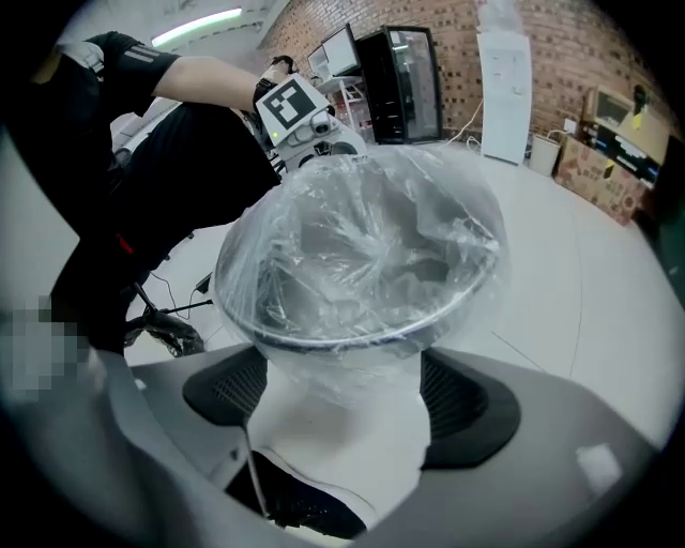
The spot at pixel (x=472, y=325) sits 28.3 centimeters from the camera.
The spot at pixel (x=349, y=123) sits 136.6 centimeters from the camera.
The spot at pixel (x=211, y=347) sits 42.0 centimeters from the camera.
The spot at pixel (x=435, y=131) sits 108.7 centimeters from the camera.
